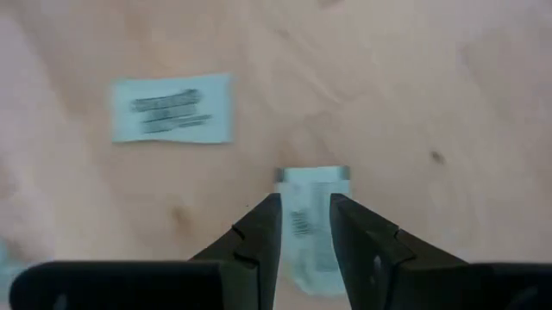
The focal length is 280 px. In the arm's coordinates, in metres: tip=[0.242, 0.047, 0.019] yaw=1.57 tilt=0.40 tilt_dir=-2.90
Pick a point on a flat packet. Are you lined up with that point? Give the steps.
Flat packet: at (312, 186)
Where the gripper would land: (304, 196)
Offset right in the image ≈ 0.004 m
Offset up in the image ≈ 0.005 m
Image right, in the arm's axes = (cos(yaw), sin(yaw)) = (cos(1.57), sin(1.57)) = (0.001, 1.000)
Image up, in the arm's axes = (-sin(yaw), cos(yaw)) = (-1.000, 0.001)
Move = offset right × image right + offset up × image up = 0.004 × (0.001, 1.000) + 0.005 × (-1.000, 0.001) = (-0.005, 0.004) m
Goal = tip + move = (0.242, 0.047) + (-0.005, 0.004) = (0.237, 0.051) m
Length of the move = √((-0.005)² + 0.004²) = 0.006 m
Lined up (within 0.02 m)? 0.006 < 0.02, so yes
